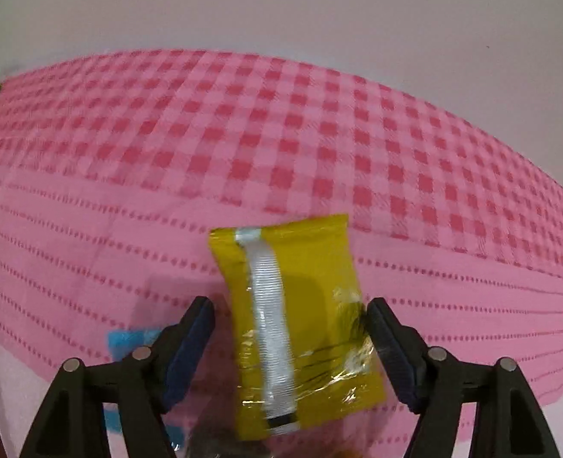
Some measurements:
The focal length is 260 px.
<question>At what distance from the camera does the spot at (281, 90) appear (centimetres)? Reply in plain English.</question>
<answer>Close to 18.2 centimeters.</answer>
<question>Determine whether the yellow snack packet seen at (294, 317) is positioned at a distance of less than 20 centimeters from the camera. Reply YES or NO.</question>
<answer>YES</answer>
<question>Along the viewing direction, how far away is the pink checked tablecloth seen at (250, 125) (centimetres)? Reply in plain English.</question>
<answer>I'd say 16.4 centimeters.</answer>
<question>depth of the spot at (183, 29)
Measure in centimetres. Reply in plain English.</question>
<answer>18.3 centimeters or so.</answer>
